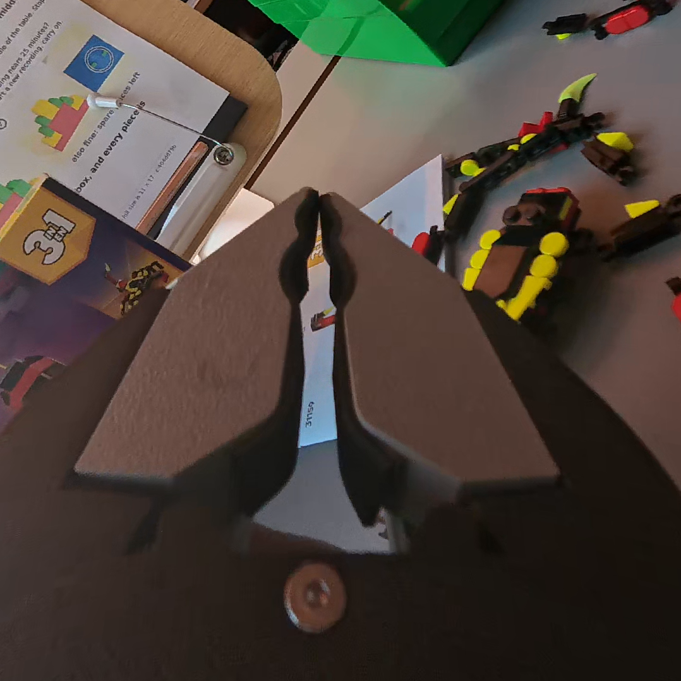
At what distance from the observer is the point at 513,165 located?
7.87 inches

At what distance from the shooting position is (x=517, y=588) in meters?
0.057

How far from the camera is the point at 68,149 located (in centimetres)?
28.3

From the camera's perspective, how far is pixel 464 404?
78mm

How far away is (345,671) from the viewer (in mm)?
52

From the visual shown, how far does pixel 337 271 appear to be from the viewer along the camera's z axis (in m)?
0.106

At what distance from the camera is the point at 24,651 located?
0.169 ft

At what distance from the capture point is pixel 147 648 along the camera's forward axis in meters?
0.053

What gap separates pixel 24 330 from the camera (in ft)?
0.691
